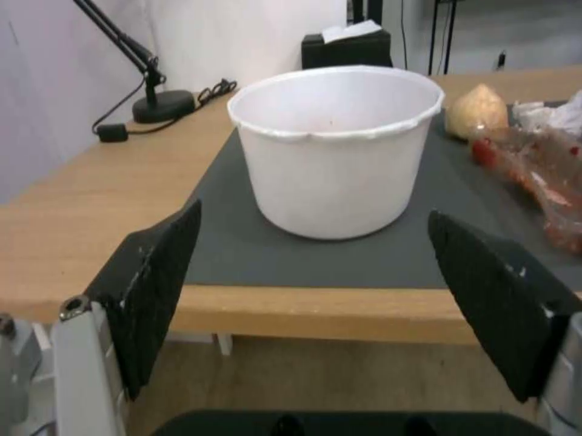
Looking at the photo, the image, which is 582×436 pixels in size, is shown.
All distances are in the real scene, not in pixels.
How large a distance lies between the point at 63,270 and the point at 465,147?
51.2 cm

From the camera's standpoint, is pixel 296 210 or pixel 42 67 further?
pixel 42 67

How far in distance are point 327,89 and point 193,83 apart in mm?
627

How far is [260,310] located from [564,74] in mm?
821

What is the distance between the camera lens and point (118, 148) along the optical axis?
54.3cm

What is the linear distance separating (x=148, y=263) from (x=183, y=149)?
0.459 meters

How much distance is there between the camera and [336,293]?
0.249 metres

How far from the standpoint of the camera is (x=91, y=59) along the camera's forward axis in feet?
2.753

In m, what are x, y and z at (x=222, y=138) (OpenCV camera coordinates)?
(-0.124, -0.109, 0.528)

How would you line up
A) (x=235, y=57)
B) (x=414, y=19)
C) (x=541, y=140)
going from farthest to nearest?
1. (x=414, y=19)
2. (x=235, y=57)
3. (x=541, y=140)

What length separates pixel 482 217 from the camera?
0.976 feet

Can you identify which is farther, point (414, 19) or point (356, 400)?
point (414, 19)

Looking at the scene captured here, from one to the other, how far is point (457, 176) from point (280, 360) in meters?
0.912

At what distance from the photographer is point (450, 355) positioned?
107.1 cm

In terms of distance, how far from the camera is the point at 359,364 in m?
1.076

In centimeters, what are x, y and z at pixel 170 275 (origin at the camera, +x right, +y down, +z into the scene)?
(-4.1, 1.4, 9.8)

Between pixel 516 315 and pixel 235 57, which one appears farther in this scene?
pixel 235 57

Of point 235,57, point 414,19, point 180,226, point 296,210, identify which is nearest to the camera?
point 180,226

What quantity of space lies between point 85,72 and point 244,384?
2.990 ft

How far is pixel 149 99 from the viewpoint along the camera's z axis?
0.671 metres

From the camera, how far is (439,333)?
230 mm

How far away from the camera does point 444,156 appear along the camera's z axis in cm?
40.4

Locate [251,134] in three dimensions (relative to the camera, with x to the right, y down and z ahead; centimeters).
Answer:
(-3.5, -5.7, 26.2)
